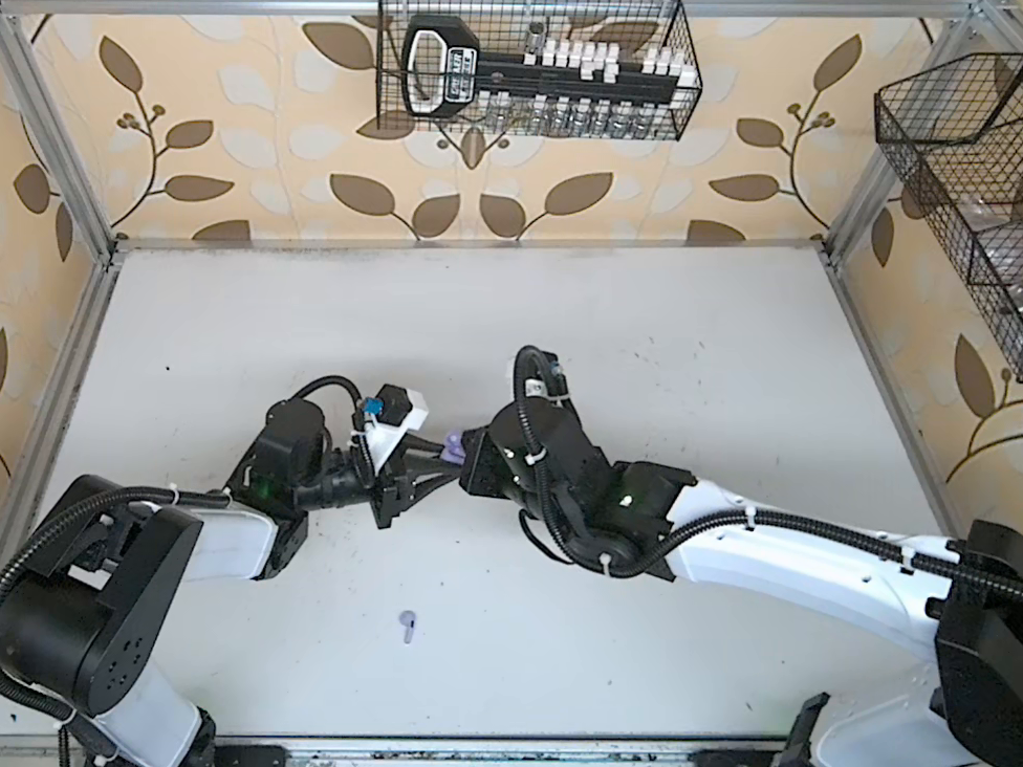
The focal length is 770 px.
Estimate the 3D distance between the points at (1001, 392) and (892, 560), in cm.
61.8
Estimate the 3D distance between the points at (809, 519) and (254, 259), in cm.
91.6
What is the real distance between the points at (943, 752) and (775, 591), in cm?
16.0
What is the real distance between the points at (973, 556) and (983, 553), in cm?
0.9
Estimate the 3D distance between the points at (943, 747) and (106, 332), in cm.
105.8
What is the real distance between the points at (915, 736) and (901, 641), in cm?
11.9
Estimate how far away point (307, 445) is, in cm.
72.4
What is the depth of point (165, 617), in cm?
51.1
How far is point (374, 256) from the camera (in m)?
1.22
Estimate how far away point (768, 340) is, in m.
1.11
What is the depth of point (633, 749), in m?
0.78
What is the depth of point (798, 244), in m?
1.24
